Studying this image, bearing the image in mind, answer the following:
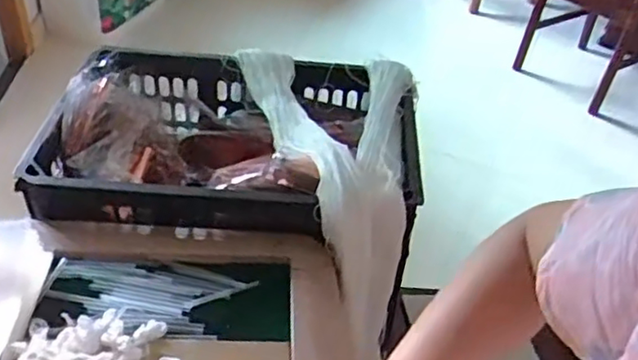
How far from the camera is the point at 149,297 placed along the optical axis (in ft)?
2.03

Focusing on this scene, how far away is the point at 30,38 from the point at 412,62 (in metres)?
1.64

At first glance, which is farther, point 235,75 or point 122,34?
point 122,34

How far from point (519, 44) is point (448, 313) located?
2.48 metres

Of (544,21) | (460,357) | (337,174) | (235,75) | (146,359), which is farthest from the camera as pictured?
(544,21)

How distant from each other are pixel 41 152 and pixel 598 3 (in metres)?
2.54

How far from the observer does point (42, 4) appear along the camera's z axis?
259.3cm

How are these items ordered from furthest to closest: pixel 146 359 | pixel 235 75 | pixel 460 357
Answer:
1. pixel 235 75
2. pixel 146 359
3. pixel 460 357

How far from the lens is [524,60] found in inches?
109.76

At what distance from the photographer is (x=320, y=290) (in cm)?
69.6

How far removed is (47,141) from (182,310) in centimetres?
28.2

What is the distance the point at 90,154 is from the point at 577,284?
0.56 metres

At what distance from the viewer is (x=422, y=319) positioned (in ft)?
1.60

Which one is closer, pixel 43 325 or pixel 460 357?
pixel 460 357

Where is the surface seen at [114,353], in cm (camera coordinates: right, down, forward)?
(-17.8, 15.0, 55.1)

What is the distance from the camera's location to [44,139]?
0.73 m

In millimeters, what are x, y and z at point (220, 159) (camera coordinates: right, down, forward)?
(-132, -28, 849)

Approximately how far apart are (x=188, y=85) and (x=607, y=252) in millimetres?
665

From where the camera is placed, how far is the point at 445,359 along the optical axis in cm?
47.8

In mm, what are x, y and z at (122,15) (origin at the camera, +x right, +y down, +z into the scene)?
(-837, -697, 2662)

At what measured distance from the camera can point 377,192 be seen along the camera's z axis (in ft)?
2.26

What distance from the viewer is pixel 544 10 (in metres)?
2.71

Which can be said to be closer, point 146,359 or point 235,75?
point 146,359
